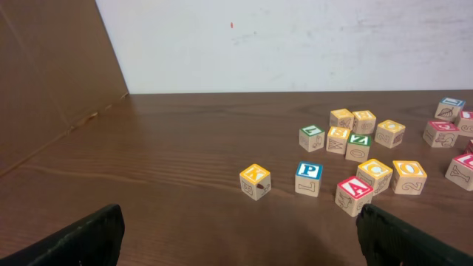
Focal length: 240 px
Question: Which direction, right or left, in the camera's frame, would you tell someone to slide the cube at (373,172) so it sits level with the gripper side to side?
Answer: left

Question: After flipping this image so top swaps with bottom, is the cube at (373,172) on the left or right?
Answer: right

